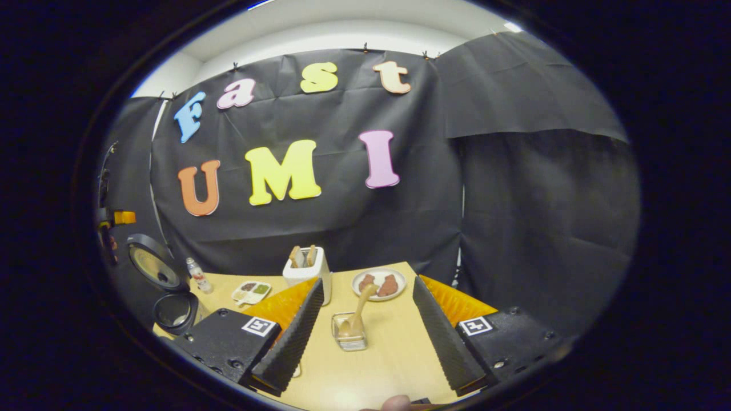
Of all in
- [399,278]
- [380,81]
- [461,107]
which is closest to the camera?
[399,278]

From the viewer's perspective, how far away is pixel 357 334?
32.7 centimetres

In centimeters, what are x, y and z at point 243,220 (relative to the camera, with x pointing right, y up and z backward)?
(-60.6, -5.4, -76.0)

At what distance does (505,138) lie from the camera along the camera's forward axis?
58.3 centimetres

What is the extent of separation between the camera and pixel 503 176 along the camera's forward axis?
0.645 metres

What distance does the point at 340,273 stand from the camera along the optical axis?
741 millimetres

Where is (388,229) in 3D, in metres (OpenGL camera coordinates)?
(0.111, -0.108, -0.925)

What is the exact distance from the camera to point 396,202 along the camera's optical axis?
915mm

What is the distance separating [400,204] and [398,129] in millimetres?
448

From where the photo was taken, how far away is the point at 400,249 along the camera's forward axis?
953mm

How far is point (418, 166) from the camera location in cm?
91.3

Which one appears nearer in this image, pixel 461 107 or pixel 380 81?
pixel 461 107

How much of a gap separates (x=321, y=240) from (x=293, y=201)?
0.249 metres

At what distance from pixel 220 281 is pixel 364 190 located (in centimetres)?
89.9

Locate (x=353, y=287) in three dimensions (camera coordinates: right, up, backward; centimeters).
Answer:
(-4.6, -31.1, -60.3)

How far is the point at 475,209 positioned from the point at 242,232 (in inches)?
47.18

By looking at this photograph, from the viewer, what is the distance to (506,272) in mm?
651

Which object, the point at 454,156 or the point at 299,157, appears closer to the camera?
the point at 299,157

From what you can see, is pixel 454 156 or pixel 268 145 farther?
pixel 454 156

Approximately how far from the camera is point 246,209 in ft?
2.502

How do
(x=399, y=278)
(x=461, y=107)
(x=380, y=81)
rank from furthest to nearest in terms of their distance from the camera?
(x=380, y=81) → (x=461, y=107) → (x=399, y=278)

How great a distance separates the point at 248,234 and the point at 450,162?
3.759 feet

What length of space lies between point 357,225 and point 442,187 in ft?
1.675
